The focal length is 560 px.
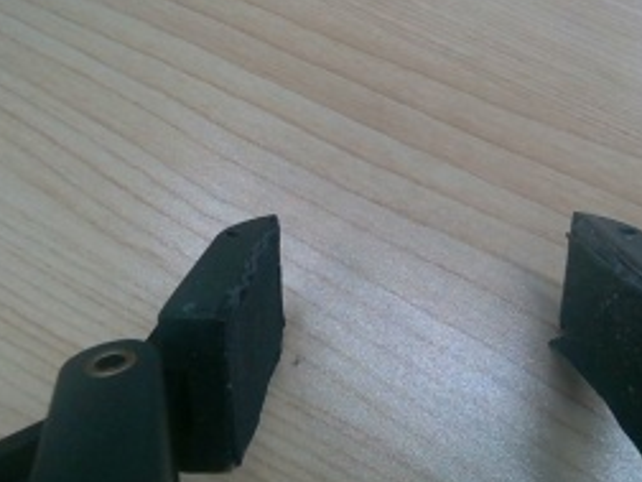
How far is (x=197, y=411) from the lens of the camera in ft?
0.230

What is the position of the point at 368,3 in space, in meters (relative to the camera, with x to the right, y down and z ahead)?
(0.014, -0.068, 0.156)

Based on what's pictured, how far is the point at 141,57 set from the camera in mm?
153

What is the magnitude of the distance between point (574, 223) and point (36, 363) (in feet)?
0.337

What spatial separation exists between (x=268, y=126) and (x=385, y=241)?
0.043m

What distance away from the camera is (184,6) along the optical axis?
0.161 m

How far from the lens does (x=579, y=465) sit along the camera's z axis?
93 mm

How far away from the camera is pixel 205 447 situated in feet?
0.235

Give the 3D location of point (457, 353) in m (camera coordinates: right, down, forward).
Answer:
(0.026, 0.022, 0.105)

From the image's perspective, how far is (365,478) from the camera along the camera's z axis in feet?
0.317

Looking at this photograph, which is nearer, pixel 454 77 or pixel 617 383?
pixel 617 383

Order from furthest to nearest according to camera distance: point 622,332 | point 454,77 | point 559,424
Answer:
point 454,77 → point 559,424 → point 622,332

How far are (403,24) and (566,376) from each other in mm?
101

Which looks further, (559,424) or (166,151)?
(166,151)

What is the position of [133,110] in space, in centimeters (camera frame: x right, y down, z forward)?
(-4.7, -3.3, 14.3)

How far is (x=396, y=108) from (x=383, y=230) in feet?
0.115

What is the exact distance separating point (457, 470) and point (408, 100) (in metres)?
0.086

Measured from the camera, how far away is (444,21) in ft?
0.491

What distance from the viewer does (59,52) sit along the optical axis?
156mm

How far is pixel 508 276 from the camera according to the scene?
11.2 centimetres

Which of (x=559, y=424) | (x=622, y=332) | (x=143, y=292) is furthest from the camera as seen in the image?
(x=143, y=292)

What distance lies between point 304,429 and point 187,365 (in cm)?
4.1

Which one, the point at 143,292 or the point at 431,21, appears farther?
the point at 431,21
